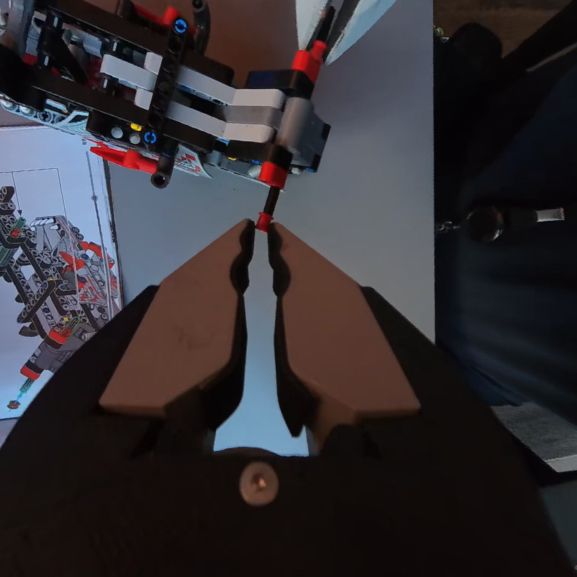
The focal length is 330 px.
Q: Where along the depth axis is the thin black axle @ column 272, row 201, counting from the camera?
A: 14.3 centimeters.
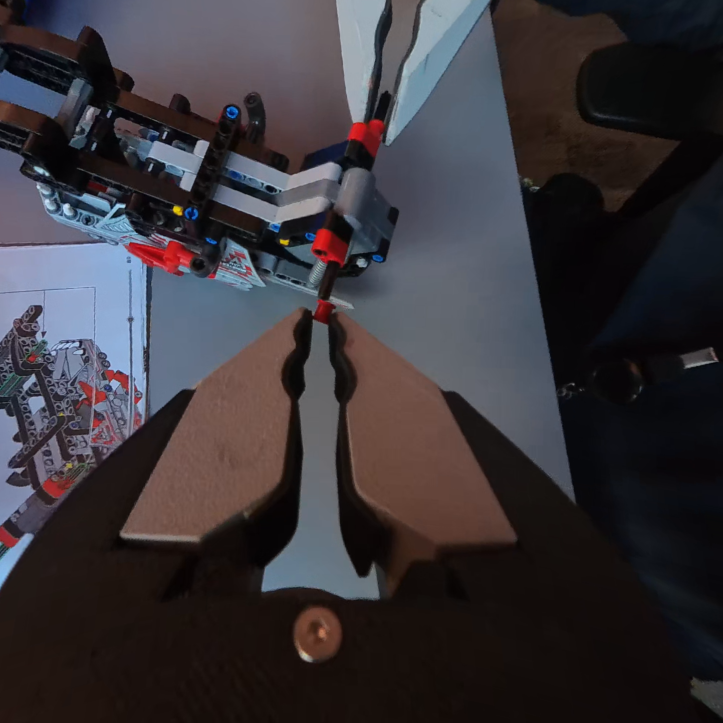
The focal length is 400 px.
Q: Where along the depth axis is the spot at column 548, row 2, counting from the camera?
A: 28.4 centimeters.
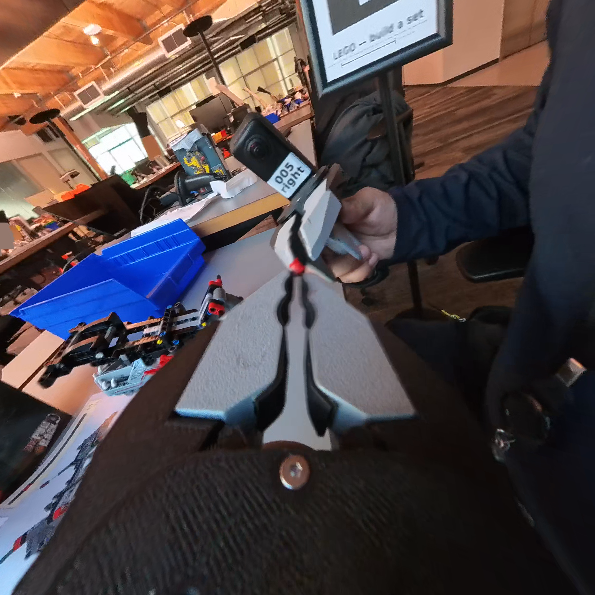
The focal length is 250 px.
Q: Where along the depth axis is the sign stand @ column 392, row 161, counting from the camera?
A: 62.3 centimeters.
